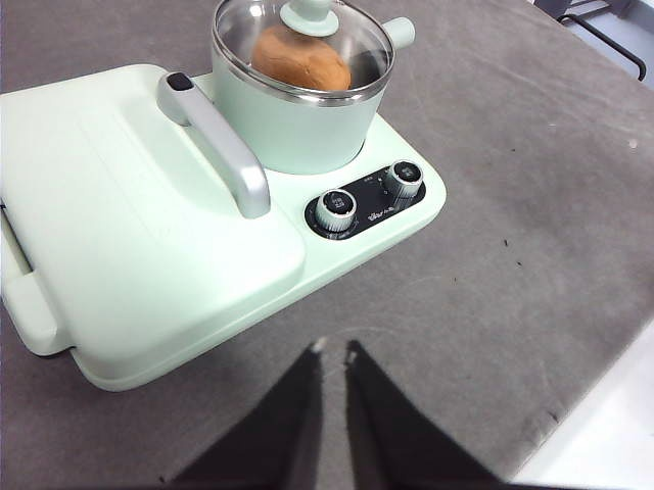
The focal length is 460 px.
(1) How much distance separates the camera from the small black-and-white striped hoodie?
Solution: Can't see any small black-and-white striped hoodie.
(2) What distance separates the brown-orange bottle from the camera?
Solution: Not in frame.
